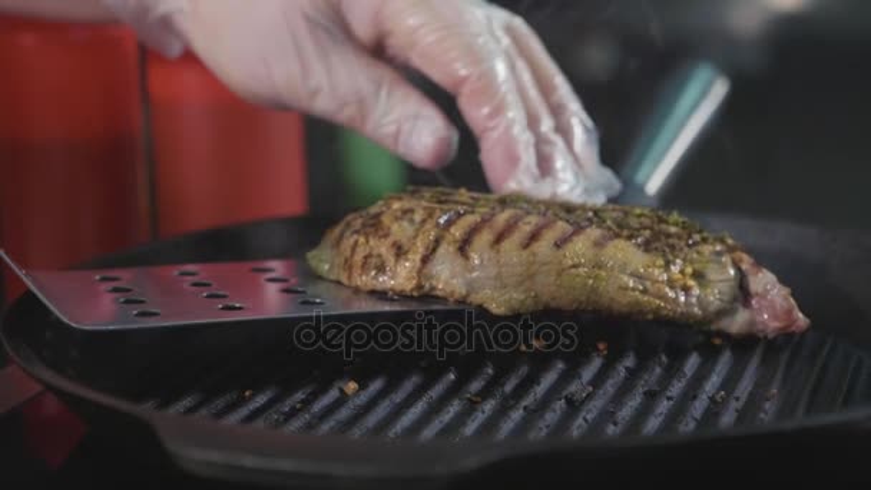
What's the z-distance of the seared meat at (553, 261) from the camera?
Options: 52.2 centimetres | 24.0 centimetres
52.2 centimetres
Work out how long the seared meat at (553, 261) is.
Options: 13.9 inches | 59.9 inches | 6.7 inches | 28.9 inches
6.7 inches
